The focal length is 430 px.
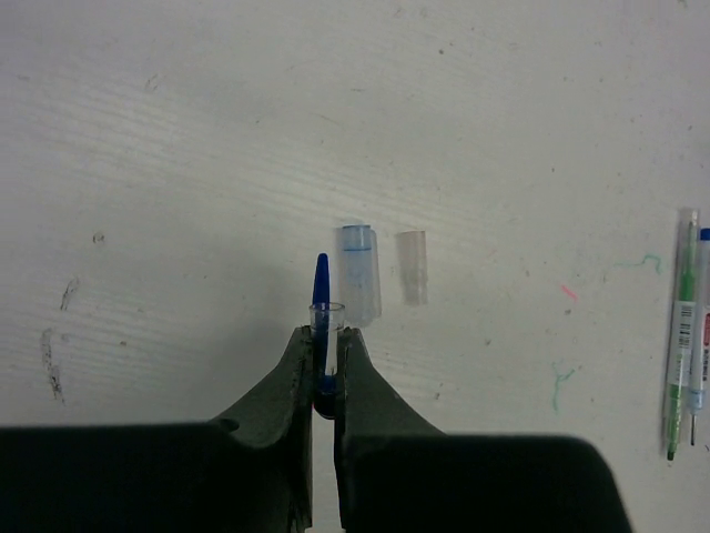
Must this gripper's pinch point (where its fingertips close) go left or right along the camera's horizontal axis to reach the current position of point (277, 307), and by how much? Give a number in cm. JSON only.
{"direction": "left", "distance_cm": 2.7}

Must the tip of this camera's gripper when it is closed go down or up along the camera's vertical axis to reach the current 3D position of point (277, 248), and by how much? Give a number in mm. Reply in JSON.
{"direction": "up", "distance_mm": 33}

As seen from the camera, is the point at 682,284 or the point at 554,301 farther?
the point at 682,284

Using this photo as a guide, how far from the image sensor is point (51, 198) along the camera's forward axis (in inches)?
6.02

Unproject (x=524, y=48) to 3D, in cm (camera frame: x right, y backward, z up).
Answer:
(8.0, -21.0, 10.9)

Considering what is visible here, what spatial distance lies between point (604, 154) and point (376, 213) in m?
0.133

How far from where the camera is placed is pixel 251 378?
177 mm

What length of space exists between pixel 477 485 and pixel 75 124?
0.180 m

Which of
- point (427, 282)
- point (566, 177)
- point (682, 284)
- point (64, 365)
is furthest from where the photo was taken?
point (682, 284)

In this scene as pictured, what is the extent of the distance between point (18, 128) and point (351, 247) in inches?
4.99

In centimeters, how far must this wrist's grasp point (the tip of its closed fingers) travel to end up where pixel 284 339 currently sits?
4.0

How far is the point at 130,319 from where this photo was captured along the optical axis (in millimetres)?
162

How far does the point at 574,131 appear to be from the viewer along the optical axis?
221mm

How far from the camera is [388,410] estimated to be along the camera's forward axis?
84mm

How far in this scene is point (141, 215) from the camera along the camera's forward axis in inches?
6.38

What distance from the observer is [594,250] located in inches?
8.99

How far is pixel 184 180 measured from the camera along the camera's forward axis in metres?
0.166

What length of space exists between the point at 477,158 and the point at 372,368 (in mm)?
133

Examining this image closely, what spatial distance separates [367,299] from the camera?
188 mm

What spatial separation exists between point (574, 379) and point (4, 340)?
0.252 m

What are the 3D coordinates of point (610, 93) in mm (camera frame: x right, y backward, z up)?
(133, -228, 94)

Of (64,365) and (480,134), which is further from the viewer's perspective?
(480,134)

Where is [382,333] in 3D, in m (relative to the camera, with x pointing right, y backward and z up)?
(0.009, -0.194, -0.028)

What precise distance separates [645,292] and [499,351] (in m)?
0.099

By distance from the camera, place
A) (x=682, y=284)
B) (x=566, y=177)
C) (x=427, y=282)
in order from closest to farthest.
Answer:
1. (x=427, y=282)
2. (x=566, y=177)
3. (x=682, y=284)

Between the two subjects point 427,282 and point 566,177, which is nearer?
point 427,282

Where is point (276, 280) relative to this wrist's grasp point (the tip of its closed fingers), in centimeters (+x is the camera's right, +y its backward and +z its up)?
(-2.7, -3.0, 2.0)
